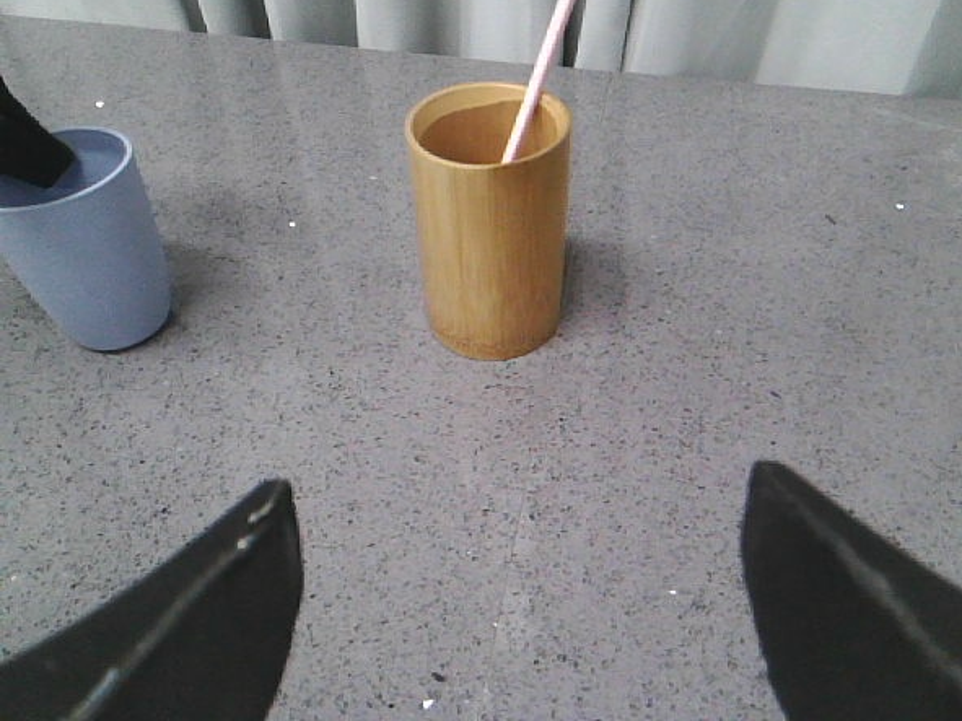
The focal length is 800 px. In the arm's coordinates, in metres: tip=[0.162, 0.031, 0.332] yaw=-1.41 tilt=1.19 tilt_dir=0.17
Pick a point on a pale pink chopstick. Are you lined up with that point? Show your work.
Pale pink chopstick: at (518, 122)
Where the gripper would land if it went straight down: below the image
Offset right in the image ~ -0.007 m
Offset up in the image ~ 0.303 m
Image right, in the arm's axes = (cos(yaw), sin(yaw)) = (cos(-1.41), sin(-1.41)) = (0.160, -0.987)
Image up, in the arm's axes = (-sin(yaw), cos(yaw)) = (0.987, 0.160)
Move = offset right * image right + offset up * image up = -0.007 * (0.160, -0.987) + 0.303 * (0.987, 0.160) = (0.298, 0.055) m
Goal = tip + move = (0.162, 0.031) + (0.298, 0.055) = (0.460, 0.086) m
Distance to move = sqrt(0.298**2 + 0.055**2) = 0.303 m
Lined up (within 0.02 m)? 0.303 >= 0.02, so no
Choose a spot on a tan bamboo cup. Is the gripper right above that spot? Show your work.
Tan bamboo cup: at (490, 217)
Where the gripper would land if it went straight down: below the image
Offset right in the image ~ -0.021 m
Offset up in the image ~ 0.241 m
Image right, in the arm's axes = (cos(yaw), sin(yaw)) = (cos(-1.41), sin(-1.41)) = (0.160, -0.987)
Image up, in the arm's axes = (-sin(yaw), cos(yaw)) = (0.987, 0.160)
Move = offset right * image right + offset up * image up = -0.021 * (0.160, -0.987) + 0.241 * (0.987, 0.160) = (0.235, 0.059) m
Goal = tip + move = (0.162, 0.031) + (0.235, 0.059) = (0.397, 0.090) m
Distance to move = sqrt(0.235**2 + 0.059**2) = 0.242 m
Lined up (within 0.02 m)? 0.242 >= 0.02, so no
